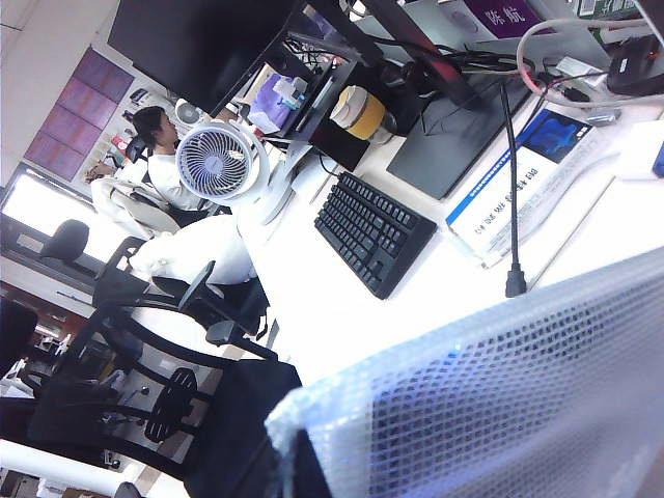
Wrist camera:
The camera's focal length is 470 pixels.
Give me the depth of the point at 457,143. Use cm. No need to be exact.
about 74 cm
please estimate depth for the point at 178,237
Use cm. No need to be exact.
about 207 cm
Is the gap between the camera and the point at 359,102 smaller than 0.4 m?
no
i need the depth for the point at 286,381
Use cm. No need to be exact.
about 149 cm
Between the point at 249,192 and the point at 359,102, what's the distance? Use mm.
about 521 mm
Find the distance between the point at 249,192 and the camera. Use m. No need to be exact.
about 1.32 m
